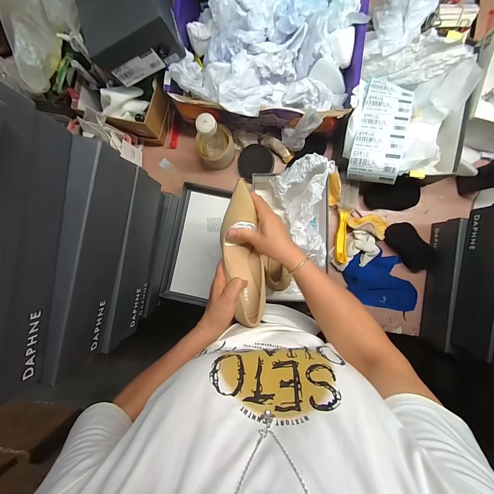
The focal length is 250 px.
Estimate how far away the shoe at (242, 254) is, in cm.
44.5
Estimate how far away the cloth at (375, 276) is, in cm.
62.7
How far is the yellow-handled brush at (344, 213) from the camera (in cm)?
62.9
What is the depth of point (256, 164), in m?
0.633
